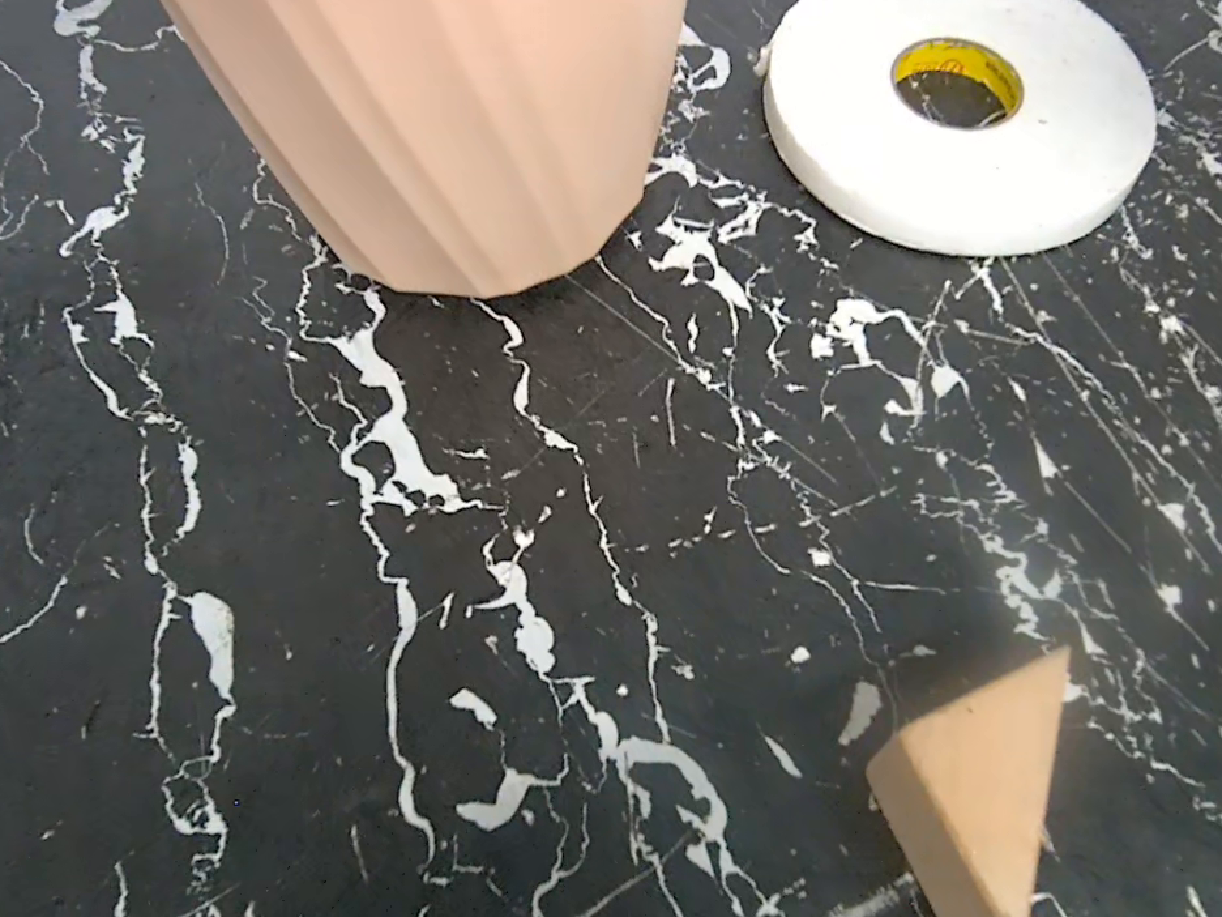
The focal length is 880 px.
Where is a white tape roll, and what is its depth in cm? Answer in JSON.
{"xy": [1000, 190], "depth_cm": 25.4}
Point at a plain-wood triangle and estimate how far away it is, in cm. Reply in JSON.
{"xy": [965, 767], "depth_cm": 16.0}
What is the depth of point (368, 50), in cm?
16.9
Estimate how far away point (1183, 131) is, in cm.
28.1
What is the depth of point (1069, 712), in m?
0.196
